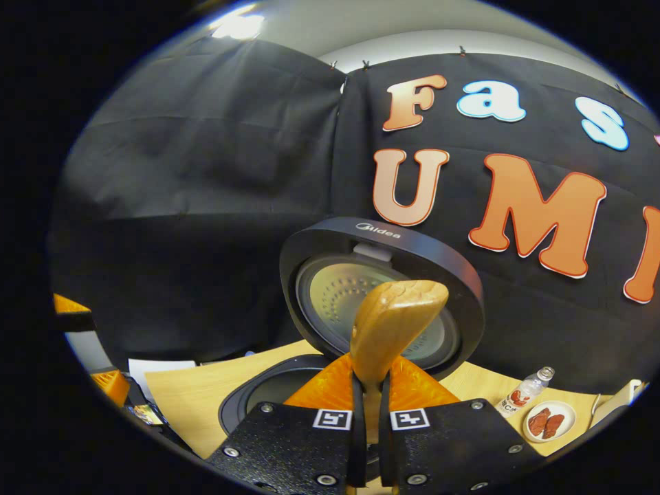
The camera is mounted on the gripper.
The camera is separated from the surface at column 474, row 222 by 51cm.
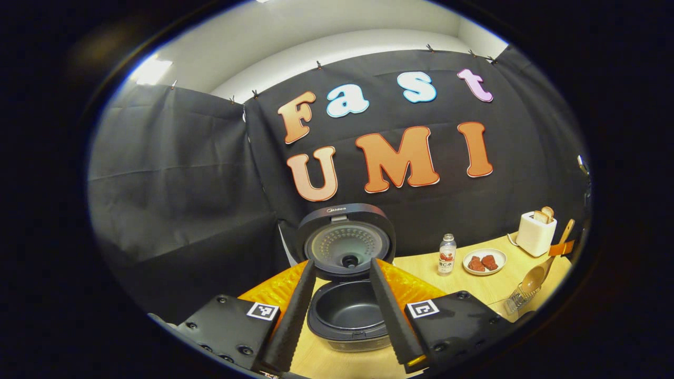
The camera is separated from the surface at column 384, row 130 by 75cm.
